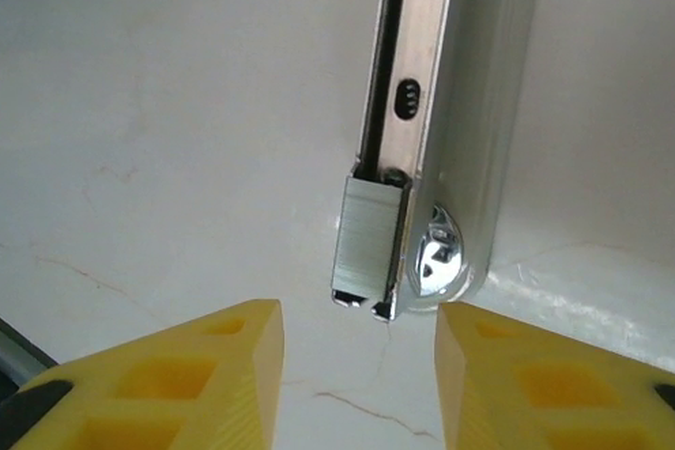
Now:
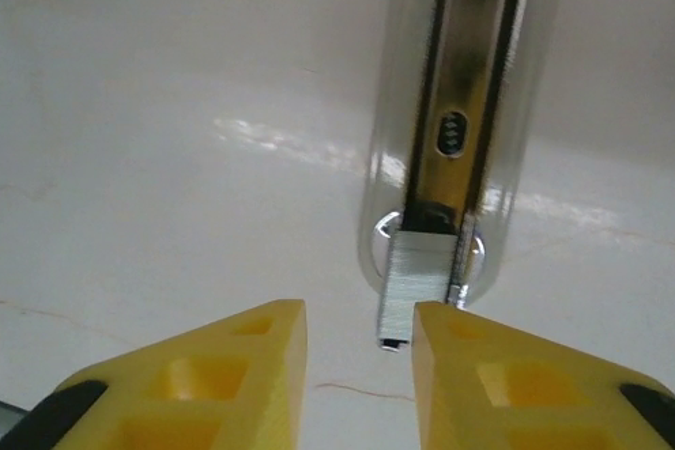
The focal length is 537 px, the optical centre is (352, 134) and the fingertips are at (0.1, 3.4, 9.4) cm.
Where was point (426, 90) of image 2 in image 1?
[386, 61]
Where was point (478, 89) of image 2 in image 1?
[429, 59]
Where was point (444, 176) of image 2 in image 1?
[400, 140]
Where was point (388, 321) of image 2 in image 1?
[340, 272]
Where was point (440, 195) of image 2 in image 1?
[396, 158]
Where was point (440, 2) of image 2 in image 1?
out of view
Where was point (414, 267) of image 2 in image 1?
[364, 217]
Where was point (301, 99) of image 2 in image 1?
[322, 99]
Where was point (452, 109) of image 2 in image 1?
[408, 78]
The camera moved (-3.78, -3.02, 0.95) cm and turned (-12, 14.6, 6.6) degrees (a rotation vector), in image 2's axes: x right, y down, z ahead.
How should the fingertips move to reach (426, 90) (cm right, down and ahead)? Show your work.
Match in image 1: (386, 61)
Lens distortion: small
With the camera's turn undone = (386, 61) rotated by (12, -14.6, -6.6) degrees = (229, -57)
Disparity in x = 229 - 426 = -197 px
Pixels from centre = 229 - 352 = -123 px
Depth = (focal length * move right - pixels from centre * move ahead) / disparity = (537 * (-3.78) - (-123) * 0.95) / (-197) = (-2029.86 - (-116.85)) / (-197) = -1913.01 / (-197) = 9.7 cm
Right of the camera = (x - centre x) * depth / focal length = (426 - 352) * 9.7 / 537 = 1.3 cm
Down from the camera = (y - centre y) * depth / focal length = (90 - 134) * 9.7 / 537 = -0.8 cm
Offset = (right, down, depth) - fingertips = (1.3, -0.8, 9.7) - (0.1, 3.4, 9.4) = (1.2, -4.2, 0.3) cm
Between the fingers? no
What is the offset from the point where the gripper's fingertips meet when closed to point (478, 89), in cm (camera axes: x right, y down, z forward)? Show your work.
Match in image 1: (429, 59)
Lens distortion: small
With the camera's turn undone = (429, 59) rotated by (12, -14.6, -6.6) degrees = (275, -62)
Disparity in x = 275 - 478 = -203 px
Pixels from centre = 275 - 352 = -77 px
Depth = (focal length * move right - pixels from centre * move ahead) / disparity = (537 * (-3.78) - (-77) * 0.95) / (-203) = (-2029.86 - (-73.15)) / (-203) = -1956.71 / (-203) = 9.6 cm
Right of the camera = (x - centre x) * depth / focal length = (478 - 352) * 9.6 / 537 = 2.3 cm
Down from the camera = (y - centre y) * depth / focal length = (89 - 134) * 9.6 / 537 = -0.8 cm
Offset = (right, down, depth) - fingertips = (2.3, -0.8, 9.6) - (0.1, 3.4, 9.4) = (2.2, -4.2, 0.2) cm
Between the fingers? no
